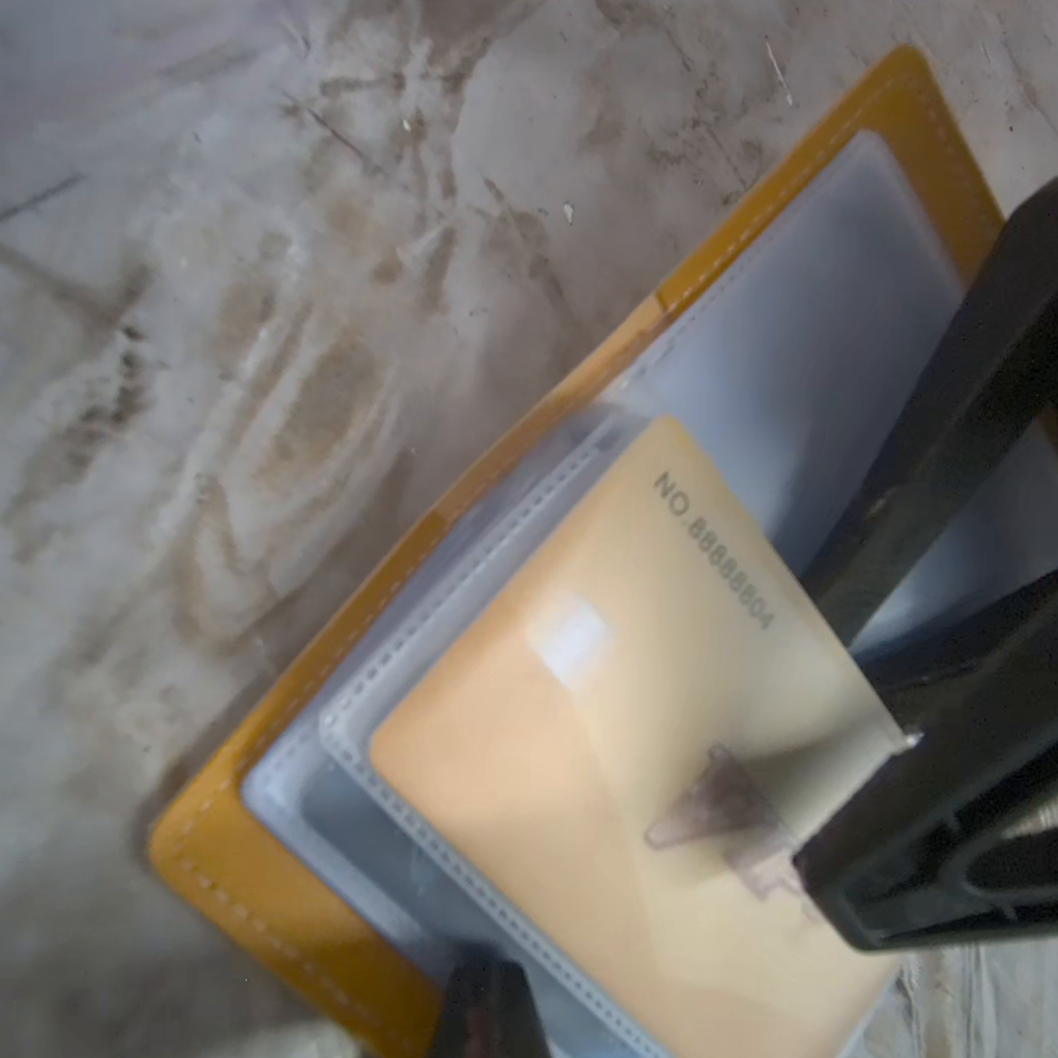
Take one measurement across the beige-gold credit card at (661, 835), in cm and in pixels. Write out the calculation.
True span ~ 5.3 cm
Opposite edges: (556, 945), (842, 646)
Span in the image = sqrt((842 - 556)**2 + (945 - 646)**2) = 414 px
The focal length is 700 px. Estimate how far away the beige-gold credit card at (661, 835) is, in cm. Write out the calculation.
Depth = focal length * true span / span in the image = 700 * 5.3 / 414 = 9.0 cm
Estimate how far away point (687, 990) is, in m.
0.093
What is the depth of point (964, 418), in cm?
8.6
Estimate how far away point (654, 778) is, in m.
0.089
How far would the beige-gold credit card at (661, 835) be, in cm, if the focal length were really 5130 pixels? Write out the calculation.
Depth = focal length * true span / span in the image = 5130 * 5.3 / 414 = 65.7 cm
